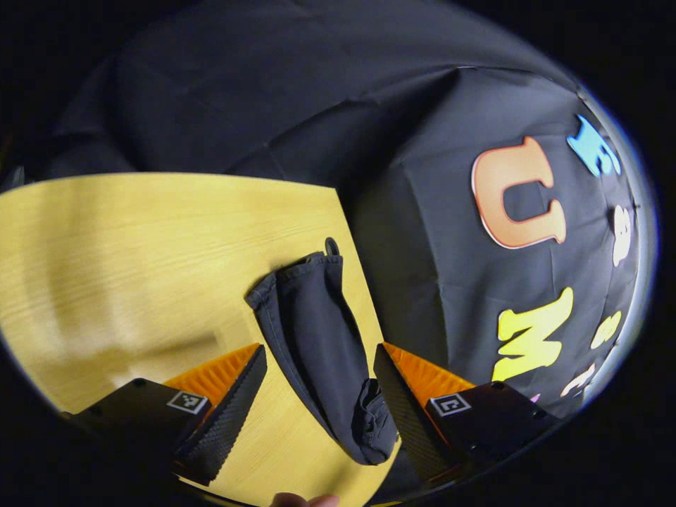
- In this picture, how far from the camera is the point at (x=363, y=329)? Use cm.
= 50.5
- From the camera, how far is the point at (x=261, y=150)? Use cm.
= 56.3
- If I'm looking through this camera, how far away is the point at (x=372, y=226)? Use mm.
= 572
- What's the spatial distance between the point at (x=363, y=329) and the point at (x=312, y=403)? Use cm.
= 28.8
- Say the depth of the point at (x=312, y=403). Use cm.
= 23.3
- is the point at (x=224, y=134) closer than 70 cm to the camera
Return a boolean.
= true
